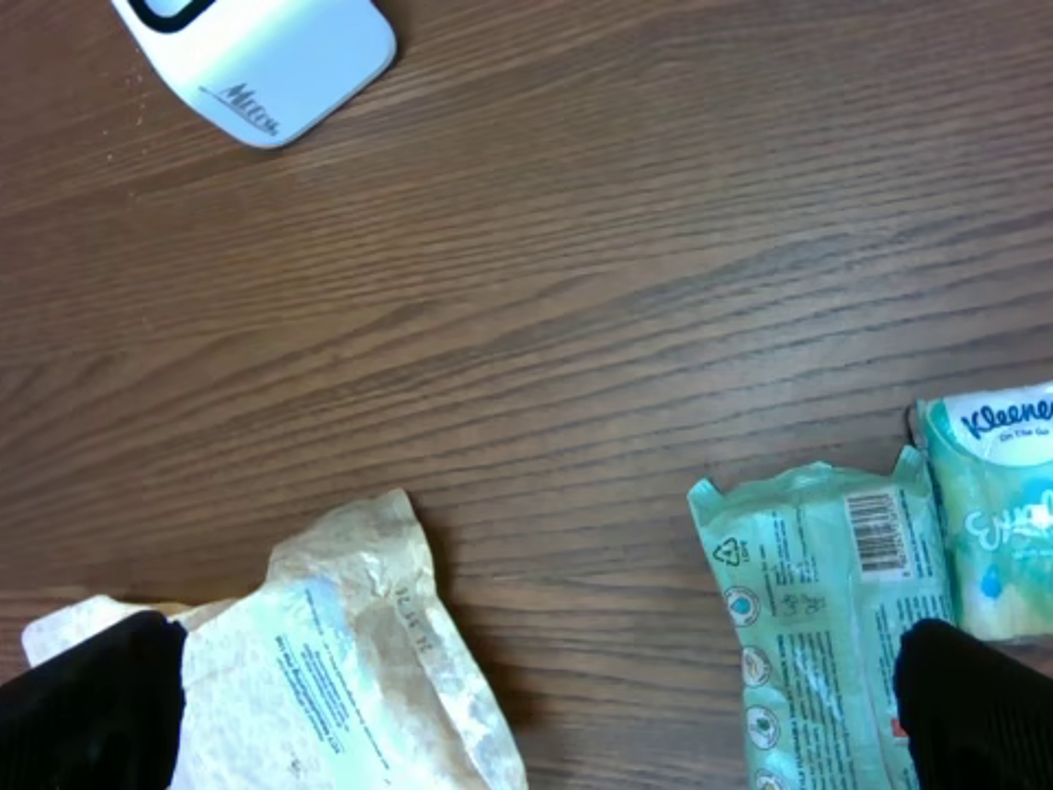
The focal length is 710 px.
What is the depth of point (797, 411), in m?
0.258
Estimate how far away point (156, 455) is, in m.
0.353
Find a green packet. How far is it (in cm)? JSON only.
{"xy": [819, 536], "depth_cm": 23.2}
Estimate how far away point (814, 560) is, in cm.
23.1
